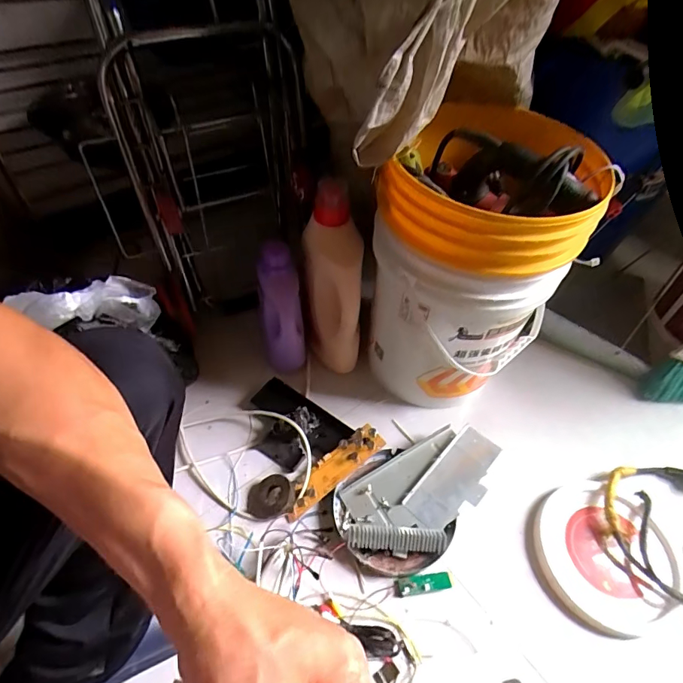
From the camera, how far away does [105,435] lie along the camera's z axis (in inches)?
10.70

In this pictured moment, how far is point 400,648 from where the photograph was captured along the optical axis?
2.035 ft

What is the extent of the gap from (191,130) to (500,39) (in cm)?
48.0

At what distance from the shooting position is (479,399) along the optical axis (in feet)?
2.974

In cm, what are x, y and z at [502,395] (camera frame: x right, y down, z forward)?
(33.6, 11.2, 91.8)

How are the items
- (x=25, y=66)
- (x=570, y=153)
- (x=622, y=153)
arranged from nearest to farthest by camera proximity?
(x=570, y=153) < (x=25, y=66) < (x=622, y=153)

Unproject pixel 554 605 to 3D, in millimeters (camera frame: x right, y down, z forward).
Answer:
(324, 402, 671)

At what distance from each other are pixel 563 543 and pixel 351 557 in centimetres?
34.5

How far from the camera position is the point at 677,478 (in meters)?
0.802

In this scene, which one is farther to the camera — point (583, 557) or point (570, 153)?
point (583, 557)

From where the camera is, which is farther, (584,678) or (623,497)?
(623,497)

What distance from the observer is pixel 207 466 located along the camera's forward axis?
0.779 meters

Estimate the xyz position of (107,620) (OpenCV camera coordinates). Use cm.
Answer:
(-25.4, 30.4, 48.0)

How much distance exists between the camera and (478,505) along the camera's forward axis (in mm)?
730

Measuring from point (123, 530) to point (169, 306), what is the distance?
660 mm

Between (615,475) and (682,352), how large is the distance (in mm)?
297

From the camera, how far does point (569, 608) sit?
666 millimetres

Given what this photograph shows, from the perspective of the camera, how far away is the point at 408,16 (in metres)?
0.512

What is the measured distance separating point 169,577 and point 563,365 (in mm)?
915

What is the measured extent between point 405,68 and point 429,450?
582 millimetres

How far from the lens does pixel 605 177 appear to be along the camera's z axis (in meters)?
0.584

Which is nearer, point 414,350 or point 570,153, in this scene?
point 570,153

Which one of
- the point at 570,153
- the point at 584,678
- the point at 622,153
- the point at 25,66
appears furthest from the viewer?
the point at 622,153
